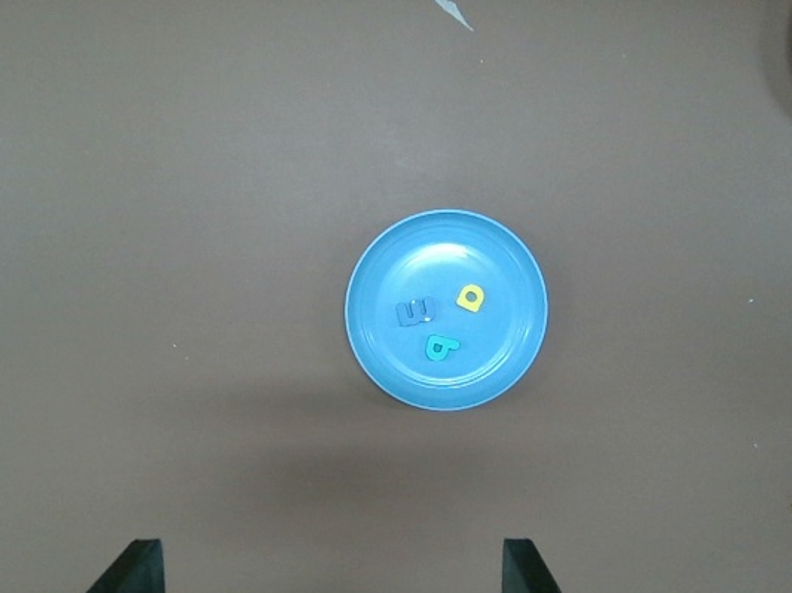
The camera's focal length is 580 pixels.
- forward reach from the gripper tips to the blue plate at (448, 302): 42.4 centimetres
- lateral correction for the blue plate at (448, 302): right
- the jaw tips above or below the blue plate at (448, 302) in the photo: below
